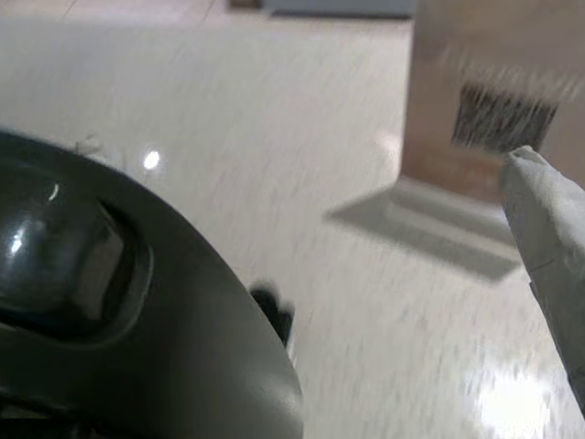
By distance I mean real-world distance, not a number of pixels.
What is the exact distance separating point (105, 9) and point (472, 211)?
1928 mm

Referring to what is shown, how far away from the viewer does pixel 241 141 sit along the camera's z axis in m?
0.34

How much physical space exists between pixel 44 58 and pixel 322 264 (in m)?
0.29

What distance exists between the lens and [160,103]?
362mm

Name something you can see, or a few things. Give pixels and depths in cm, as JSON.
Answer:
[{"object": "small card stand", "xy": [524, 95], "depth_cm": 22.6}]

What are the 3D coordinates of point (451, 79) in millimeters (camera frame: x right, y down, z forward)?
(74, -65, 237)

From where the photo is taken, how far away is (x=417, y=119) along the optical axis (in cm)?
26.6

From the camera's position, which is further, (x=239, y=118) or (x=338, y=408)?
(x=239, y=118)

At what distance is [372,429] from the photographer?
240 millimetres

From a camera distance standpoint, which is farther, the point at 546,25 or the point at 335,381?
the point at 335,381

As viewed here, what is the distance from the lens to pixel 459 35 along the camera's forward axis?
219 mm

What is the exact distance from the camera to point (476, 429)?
23.7 centimetres

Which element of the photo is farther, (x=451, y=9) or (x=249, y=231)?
(x=249, y=231)

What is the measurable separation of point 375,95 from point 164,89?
153 millimetres

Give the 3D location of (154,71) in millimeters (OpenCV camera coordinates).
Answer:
(-105, -112, 380)

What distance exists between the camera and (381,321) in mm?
267

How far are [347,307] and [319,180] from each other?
85 millimetres

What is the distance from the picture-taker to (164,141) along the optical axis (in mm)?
343
